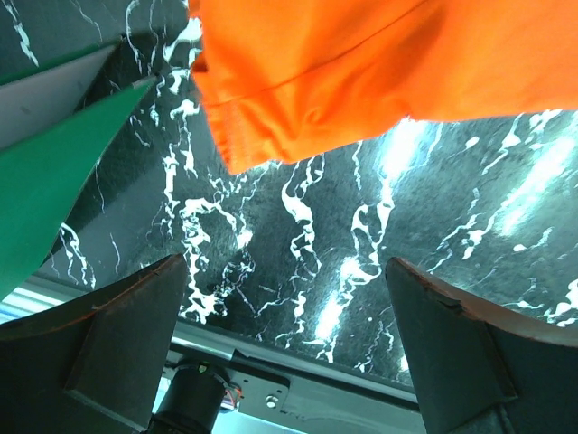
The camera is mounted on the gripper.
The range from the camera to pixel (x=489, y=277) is 26.3cm.
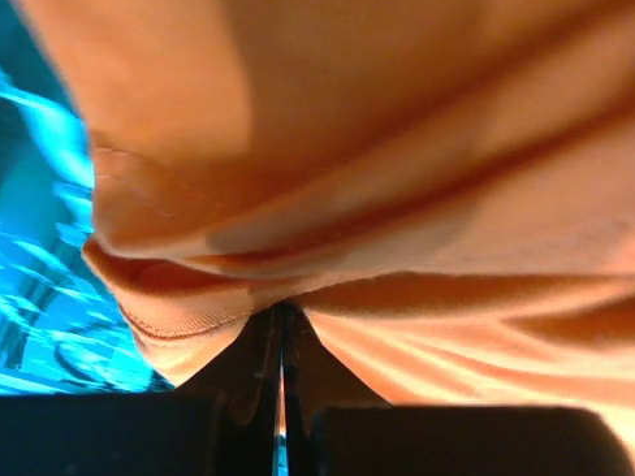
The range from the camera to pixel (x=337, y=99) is 8.8cm.
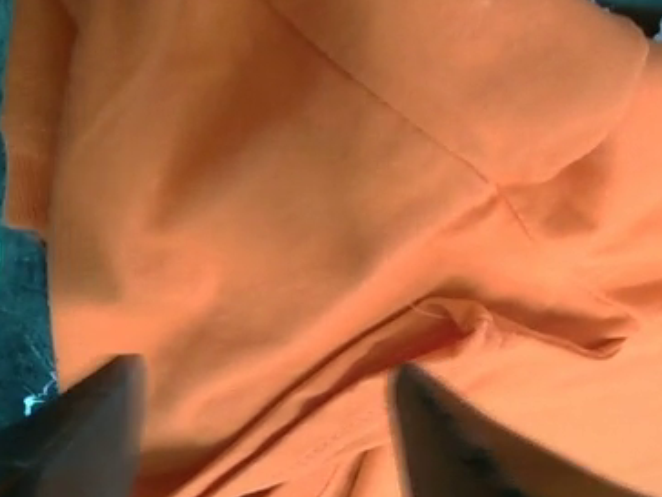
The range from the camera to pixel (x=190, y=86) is 13.7cm.
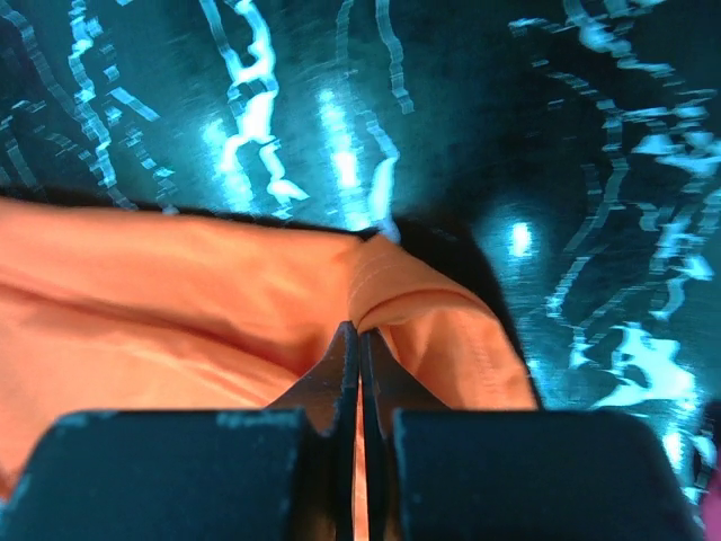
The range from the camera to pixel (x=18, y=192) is 20.4cm.
